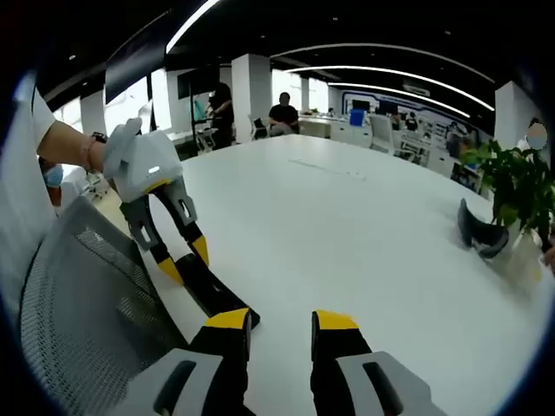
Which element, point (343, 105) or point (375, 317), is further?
point (343, 105)

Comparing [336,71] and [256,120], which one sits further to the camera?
[336,71]

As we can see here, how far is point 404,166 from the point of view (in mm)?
695

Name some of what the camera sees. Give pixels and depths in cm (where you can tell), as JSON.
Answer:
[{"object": "plant", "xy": [520, 186]}, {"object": "remote", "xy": [212, 295], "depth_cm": 20.0}]

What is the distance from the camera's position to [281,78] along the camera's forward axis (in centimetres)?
378.7

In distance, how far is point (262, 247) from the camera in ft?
0.929

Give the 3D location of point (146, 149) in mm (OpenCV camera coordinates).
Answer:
(-120, -66, 124)

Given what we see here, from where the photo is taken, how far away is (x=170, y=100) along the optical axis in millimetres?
2703

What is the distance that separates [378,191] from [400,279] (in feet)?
0.990

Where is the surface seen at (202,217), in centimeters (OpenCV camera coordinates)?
(-15.8, -1.0, 35.5)

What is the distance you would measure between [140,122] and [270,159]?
59.1cm

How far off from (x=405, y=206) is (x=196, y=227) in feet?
1.512

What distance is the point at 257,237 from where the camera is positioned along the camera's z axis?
302 millimetres

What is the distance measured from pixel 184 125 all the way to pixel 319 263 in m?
4.110

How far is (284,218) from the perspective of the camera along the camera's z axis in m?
0.347

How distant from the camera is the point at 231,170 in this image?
0.591 m

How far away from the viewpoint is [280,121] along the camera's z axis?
2.512 m

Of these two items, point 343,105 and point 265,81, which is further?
point 343,105
